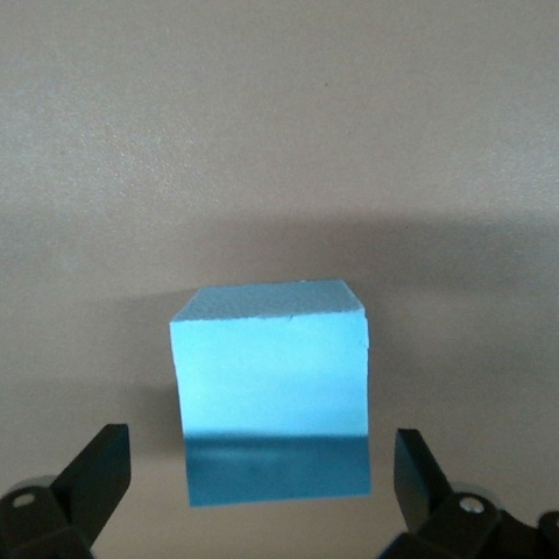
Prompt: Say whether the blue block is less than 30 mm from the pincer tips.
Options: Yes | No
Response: No

